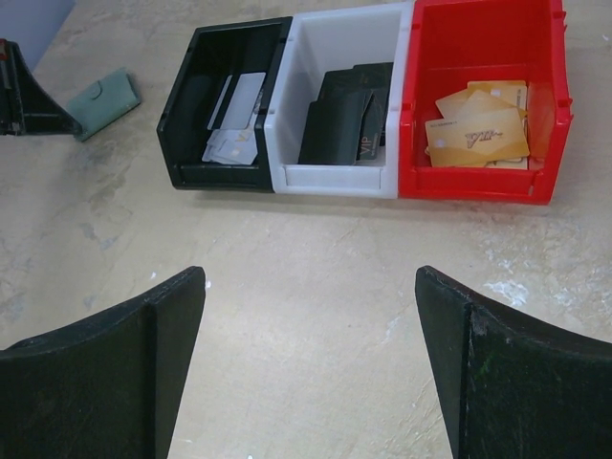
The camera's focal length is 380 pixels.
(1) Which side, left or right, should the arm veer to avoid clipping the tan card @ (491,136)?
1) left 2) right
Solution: 1
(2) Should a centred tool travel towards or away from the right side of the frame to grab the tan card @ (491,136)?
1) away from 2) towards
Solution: 2
